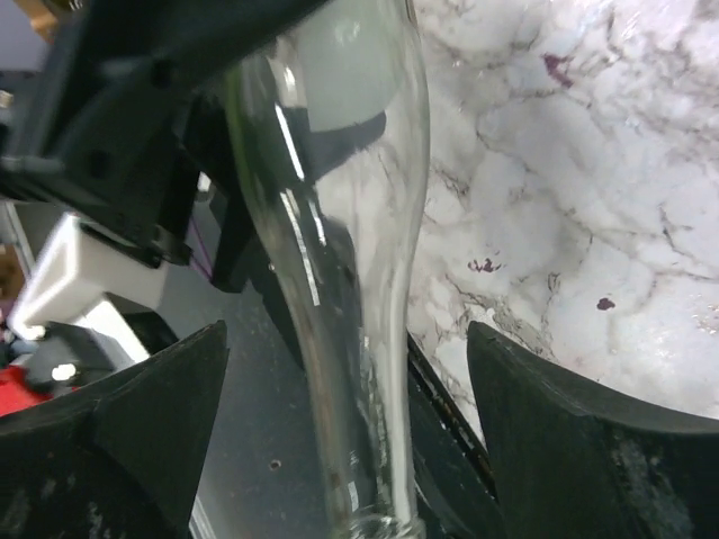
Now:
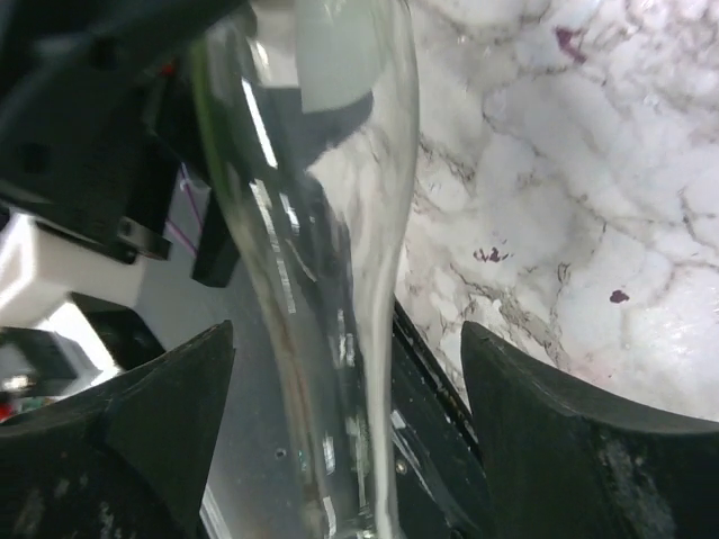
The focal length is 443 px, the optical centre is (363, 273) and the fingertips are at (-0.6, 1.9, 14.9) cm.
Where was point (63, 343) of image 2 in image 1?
[100, 339]
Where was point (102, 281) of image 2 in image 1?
[131, 283]
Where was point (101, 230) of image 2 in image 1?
[138, 233]
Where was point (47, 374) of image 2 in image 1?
[89, 365]
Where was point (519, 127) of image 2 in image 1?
[510, 145]
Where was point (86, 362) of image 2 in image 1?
[122, 356]
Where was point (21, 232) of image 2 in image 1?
[67, 233]
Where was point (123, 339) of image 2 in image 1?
[152, 337]
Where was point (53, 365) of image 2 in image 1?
[93, 357]
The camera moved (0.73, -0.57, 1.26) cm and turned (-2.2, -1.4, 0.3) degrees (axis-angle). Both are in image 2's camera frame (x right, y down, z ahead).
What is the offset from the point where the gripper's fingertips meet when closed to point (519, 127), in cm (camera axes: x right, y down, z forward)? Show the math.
In image 1: (510, 145)
Lens distortion: small
With the camera's turn undone = (510, 145) rotated by (2.2, 1.4, -0.3) degrees = (523, 124)
Shift in x = 523 − 519 = 4 px, too small to triangulate
Depth by eye ≈ 27.4 cm
Right of the camera = (x − centre x) × depth ÷ focal length = (519 − 363) × 27.4 ÷ 443 = 9.6 cm
Down from the camera = (y − centre y) × depth ÷ focal length = (127 − 273) × 27.4 ÷ 443 = -9.0 cm
From the fingertips = (right, down, depth) − fingertips = (9.6, -9.0, 27.4) − (-0.6, 1.9, 14.9) = (10.2, -10.9, 12.5) cm
If I closed now, would that point be between the fingertips? no
